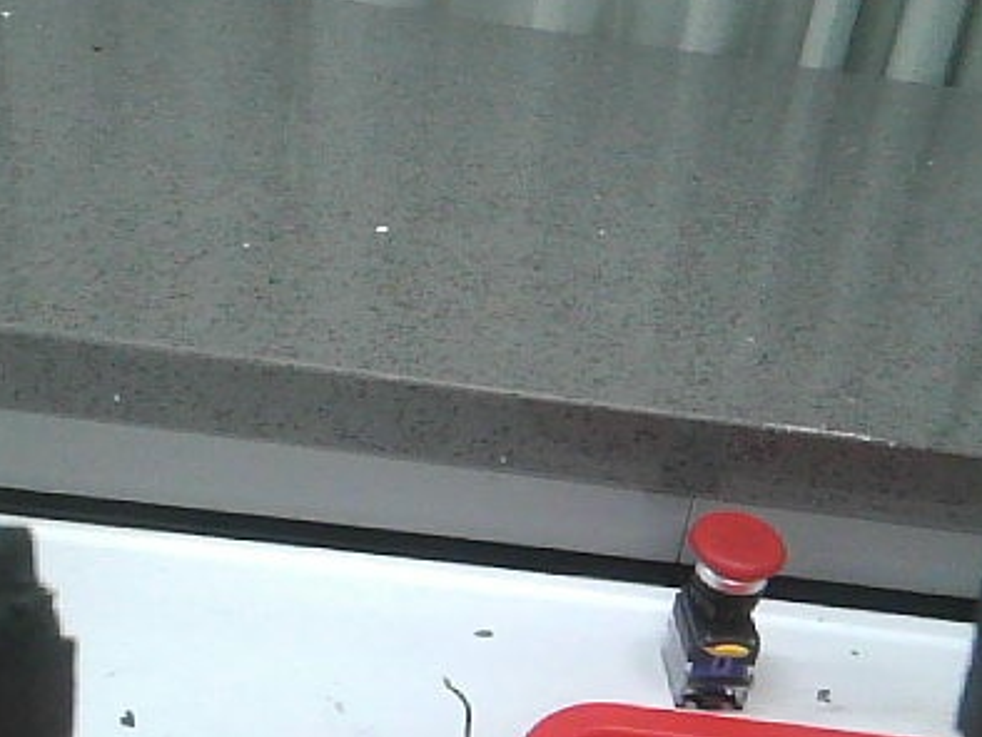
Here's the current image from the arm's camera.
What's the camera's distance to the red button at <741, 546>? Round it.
About 0.48 metres
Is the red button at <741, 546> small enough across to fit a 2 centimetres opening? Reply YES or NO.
NO
